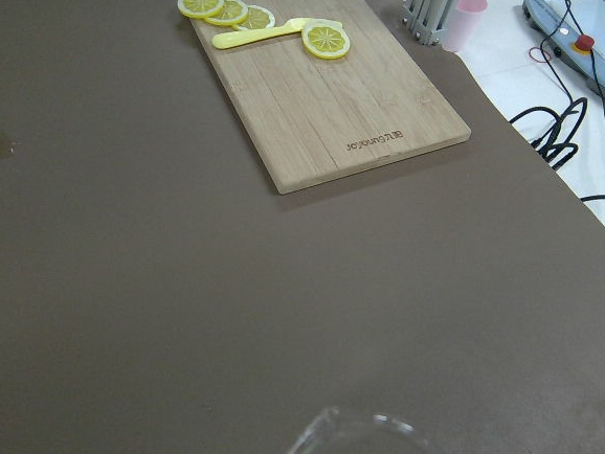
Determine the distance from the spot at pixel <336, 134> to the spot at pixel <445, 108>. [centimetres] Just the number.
14.5
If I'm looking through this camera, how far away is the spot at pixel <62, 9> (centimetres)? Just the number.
60.8
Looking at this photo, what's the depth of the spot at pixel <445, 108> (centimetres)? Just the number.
56.7
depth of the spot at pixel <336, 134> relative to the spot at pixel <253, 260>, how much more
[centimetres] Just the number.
7.7
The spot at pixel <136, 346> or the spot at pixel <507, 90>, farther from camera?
spot at pixel <507, 90>
